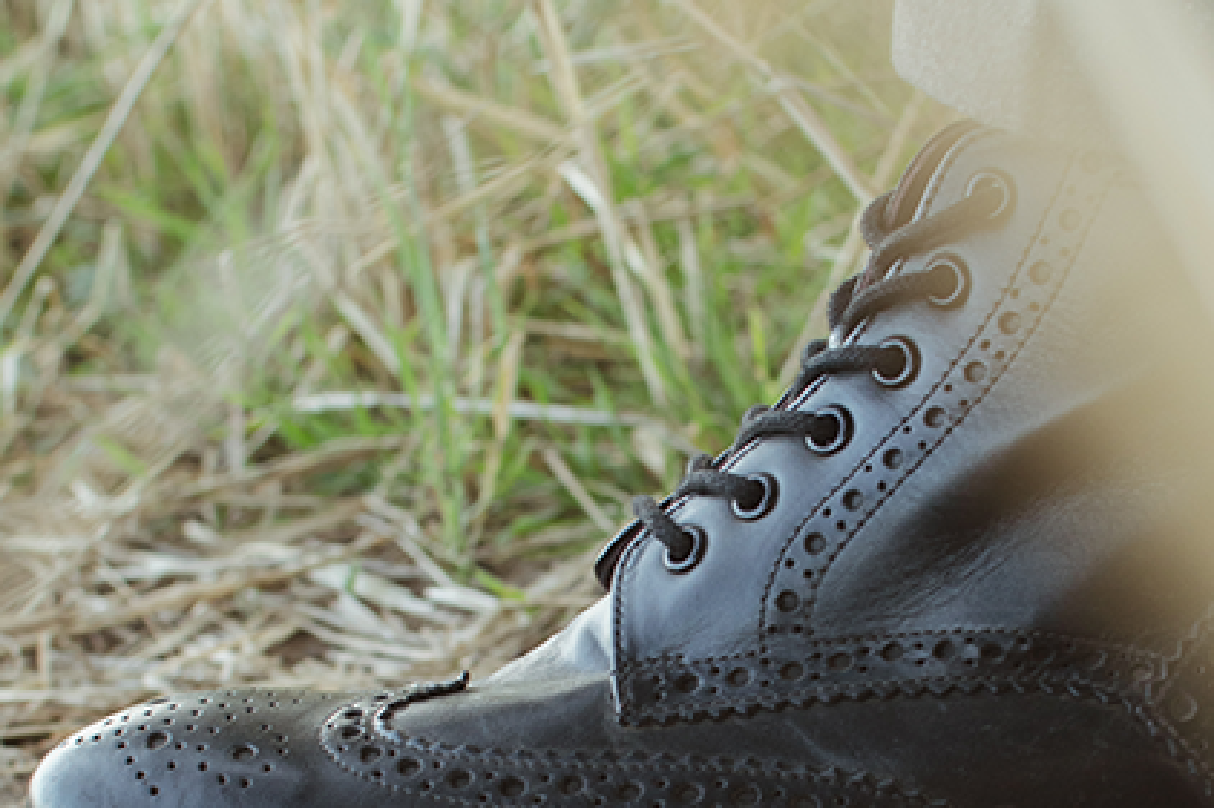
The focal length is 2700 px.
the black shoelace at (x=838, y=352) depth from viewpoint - 60 centimeters
